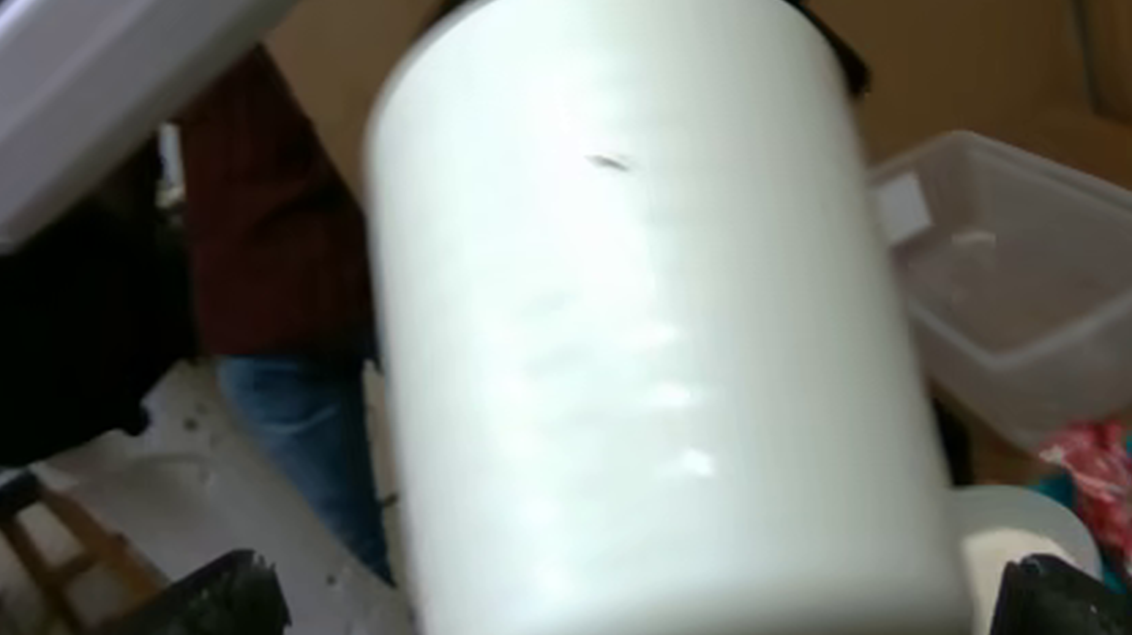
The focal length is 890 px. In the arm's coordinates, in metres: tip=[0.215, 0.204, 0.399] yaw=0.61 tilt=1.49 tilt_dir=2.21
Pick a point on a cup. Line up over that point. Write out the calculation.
Cup: pixel (647, 336)
Spot straight below the gripper: (637, 598)
Gap right in the picture ≈ 0.011 m
Gap up in the picture ≈ 0.004 m
Picture right, in the arm's axes = (cos(yaw), sin(yaw)) = (cos(0.61), sin(0.61)) = (0.820, 0.573)
Picture up, in the arm's axes = (-sin(yaw), cos(yaw)) = (-0.573, 0.820)
Move = gap right × picture right + gap up × picture up = 0.011 × (0.820, 0.573) + 0.004 × (-0.573, 0.820) = (0.007, 0.010) m
Target = tip + move = (0.215, 0.204) + (0.007, 0.010) = (0.222, 0.214) m
Length of the move = √(0.007² + 0.010²) = 0.012 m
Lined up before moving (within 0.02 m)? 0.012 < 0.02, so yes
